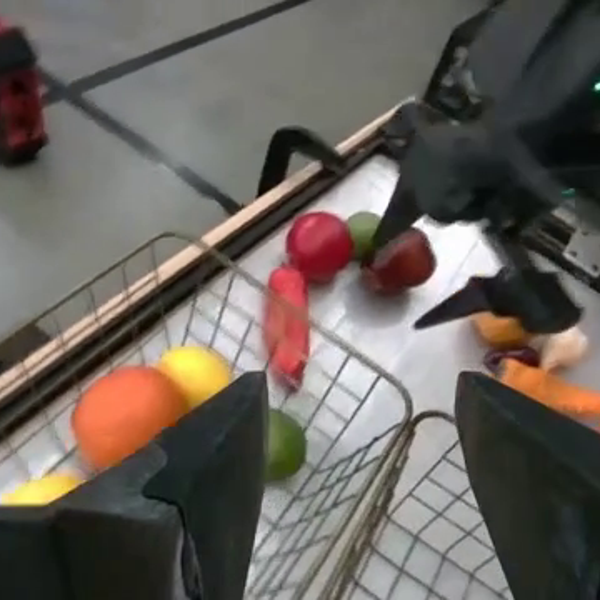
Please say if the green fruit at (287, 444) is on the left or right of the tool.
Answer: left
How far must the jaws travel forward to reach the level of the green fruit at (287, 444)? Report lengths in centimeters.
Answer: 25.5
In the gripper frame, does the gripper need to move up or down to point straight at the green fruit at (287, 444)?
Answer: down
